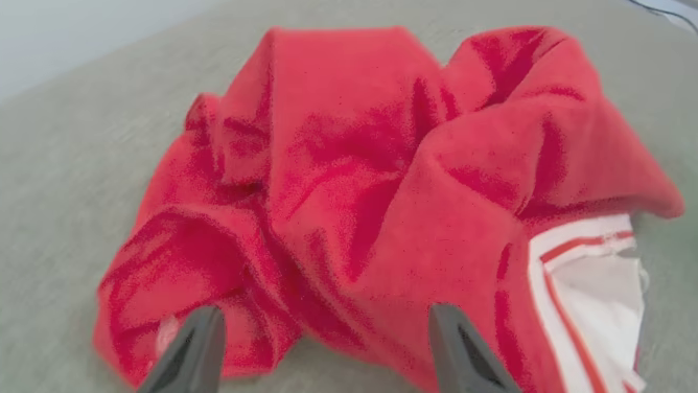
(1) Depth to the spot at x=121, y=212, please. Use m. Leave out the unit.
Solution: 0.210
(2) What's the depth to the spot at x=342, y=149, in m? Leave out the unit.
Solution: 0.178
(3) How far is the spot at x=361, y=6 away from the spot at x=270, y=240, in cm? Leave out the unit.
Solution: 25.5
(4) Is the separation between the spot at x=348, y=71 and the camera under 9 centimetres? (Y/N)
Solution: N
